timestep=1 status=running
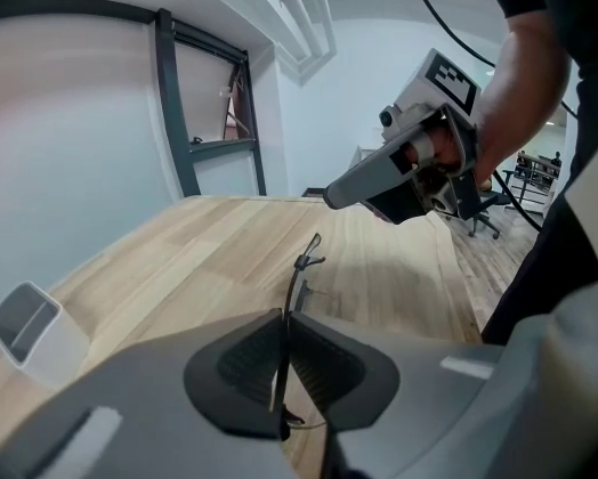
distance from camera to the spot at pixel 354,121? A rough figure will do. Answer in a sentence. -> It's roughly 6 ft from the lens.
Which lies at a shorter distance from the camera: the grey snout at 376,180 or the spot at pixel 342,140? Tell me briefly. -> the grey snout at 376,180
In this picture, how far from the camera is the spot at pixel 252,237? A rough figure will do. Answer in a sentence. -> It's 1 ft away.
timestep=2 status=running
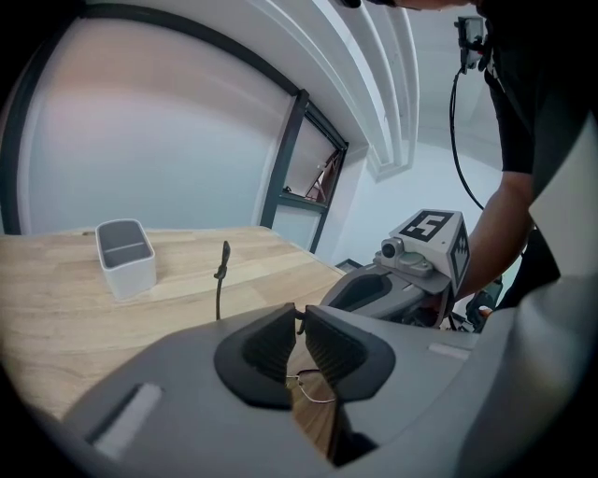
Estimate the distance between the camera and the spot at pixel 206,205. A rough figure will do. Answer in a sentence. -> I'd estimate 3 ft.
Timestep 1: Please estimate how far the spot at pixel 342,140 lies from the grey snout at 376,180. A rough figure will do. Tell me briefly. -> About 8 ft, straight-line.
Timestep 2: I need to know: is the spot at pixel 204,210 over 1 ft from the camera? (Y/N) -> Y
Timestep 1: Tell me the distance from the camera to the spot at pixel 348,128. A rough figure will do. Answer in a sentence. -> The camera is 7 ft from the spot at pixel 348,128.
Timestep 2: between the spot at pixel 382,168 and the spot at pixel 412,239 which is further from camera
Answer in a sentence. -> My answer is the spot at pixel 382,168.
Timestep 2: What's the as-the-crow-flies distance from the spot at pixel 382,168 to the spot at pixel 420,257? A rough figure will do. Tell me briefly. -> 9 ft
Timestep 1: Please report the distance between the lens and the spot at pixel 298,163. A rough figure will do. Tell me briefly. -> About 6 ft.
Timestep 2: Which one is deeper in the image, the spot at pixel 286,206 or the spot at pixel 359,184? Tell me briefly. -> Looks like the spot at pixel 359,184.
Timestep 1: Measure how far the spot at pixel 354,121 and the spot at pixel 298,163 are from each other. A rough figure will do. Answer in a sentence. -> The distance is about 3 ft.
